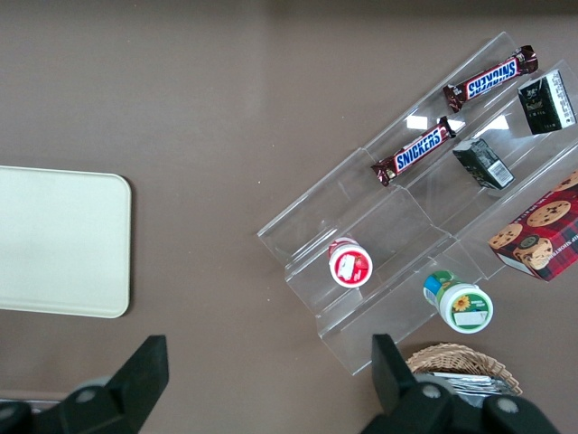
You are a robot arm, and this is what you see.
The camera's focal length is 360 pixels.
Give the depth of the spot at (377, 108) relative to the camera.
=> 584 millimeters
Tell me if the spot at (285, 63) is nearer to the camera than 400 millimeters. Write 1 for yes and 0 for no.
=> 0
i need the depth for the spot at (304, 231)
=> 613 millimeters
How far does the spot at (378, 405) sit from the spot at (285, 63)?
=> 620 millimeters
